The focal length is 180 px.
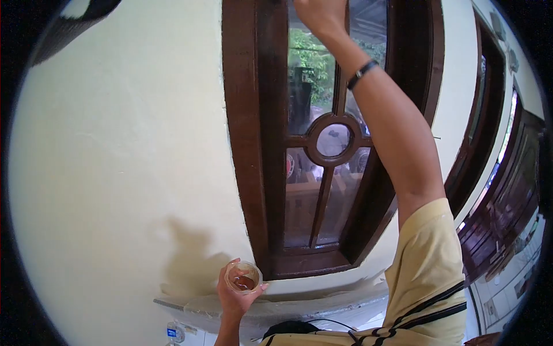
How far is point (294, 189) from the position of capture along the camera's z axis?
1239 millimetres

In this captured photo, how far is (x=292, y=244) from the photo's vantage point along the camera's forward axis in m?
1.384

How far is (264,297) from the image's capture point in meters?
0.904

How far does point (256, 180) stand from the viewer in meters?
0.382

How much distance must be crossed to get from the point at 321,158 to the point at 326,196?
159 mm

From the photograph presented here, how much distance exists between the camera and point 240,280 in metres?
0.369

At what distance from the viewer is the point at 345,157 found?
19.03 inches

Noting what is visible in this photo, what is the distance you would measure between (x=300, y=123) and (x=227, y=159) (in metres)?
0.202

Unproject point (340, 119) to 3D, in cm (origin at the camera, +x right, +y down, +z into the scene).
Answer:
(15.3, -13.8, 42.0)

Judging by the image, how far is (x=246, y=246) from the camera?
521mm

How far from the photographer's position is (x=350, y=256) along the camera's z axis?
696mm

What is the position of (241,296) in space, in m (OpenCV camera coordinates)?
(-0.079, 0.256, 0.299)

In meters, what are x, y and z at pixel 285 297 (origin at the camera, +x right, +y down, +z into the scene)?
(0.034, 0.703, 0.826)

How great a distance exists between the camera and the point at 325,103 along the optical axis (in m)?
0.406
